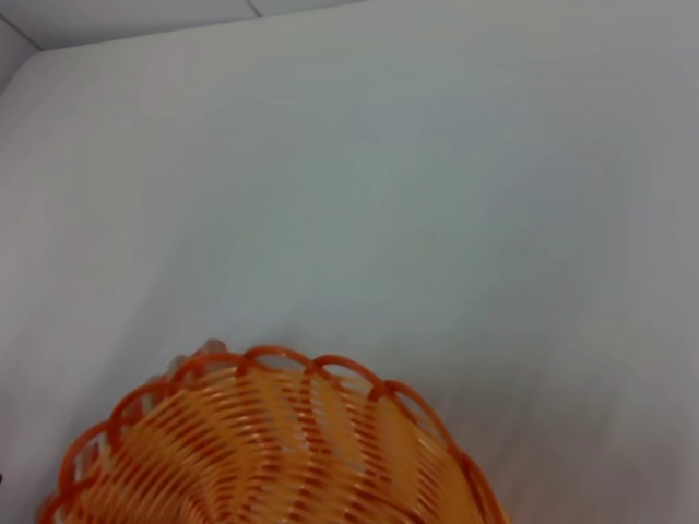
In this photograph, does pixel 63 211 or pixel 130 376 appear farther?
pixel 63 211

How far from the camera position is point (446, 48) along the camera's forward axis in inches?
15.48

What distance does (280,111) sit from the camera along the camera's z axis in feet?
1.490

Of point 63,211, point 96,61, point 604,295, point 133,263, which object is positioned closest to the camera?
point 604,295

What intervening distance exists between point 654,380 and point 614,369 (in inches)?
0.58

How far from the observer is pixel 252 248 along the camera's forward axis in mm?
399

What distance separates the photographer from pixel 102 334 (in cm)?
43.7

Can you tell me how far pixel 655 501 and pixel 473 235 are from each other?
0.139 meters

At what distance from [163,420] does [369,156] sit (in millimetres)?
182

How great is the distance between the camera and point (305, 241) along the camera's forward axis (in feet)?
1.239

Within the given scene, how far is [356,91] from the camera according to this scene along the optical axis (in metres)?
0.420

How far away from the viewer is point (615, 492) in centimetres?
23.1

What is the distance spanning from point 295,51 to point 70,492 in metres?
0.322

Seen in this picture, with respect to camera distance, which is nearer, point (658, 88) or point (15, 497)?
point (658, 88)

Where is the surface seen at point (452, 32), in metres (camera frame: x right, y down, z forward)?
(0.057, -0.138, 0.397)

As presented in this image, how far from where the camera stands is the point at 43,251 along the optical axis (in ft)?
1.757

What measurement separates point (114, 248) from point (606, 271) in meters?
0.348

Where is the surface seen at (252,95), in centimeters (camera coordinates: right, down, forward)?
(-7.6, -12.3, 48.4)

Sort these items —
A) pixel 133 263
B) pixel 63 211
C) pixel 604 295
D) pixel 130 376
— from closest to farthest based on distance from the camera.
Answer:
pixel 604 295 → pixel 130 376 → pixel 133 263 → pixel 63 211

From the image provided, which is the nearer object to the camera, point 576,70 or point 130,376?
point 576,70

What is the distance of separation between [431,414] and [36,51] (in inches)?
28.87

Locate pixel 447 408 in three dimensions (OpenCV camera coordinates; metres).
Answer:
(0.038, 0.061, 0.279)

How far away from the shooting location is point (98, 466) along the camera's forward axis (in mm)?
320
